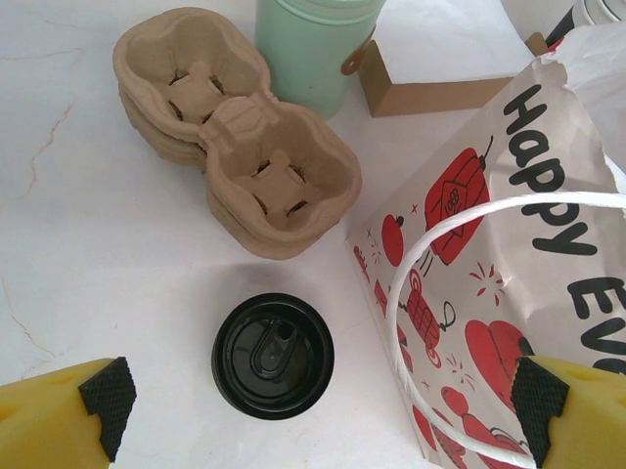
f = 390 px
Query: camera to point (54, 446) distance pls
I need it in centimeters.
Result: Roughly 6.9 cm from the viewpoint.
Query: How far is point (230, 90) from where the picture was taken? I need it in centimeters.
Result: It's roughly 33.6 cm from the lens.
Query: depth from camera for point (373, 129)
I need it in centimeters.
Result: It's about 42.7 cm away.
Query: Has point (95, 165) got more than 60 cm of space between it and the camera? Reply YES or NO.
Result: NO
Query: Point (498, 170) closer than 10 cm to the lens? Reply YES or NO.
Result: NO
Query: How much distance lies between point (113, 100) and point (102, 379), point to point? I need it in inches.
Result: It comes to 14.6 in.
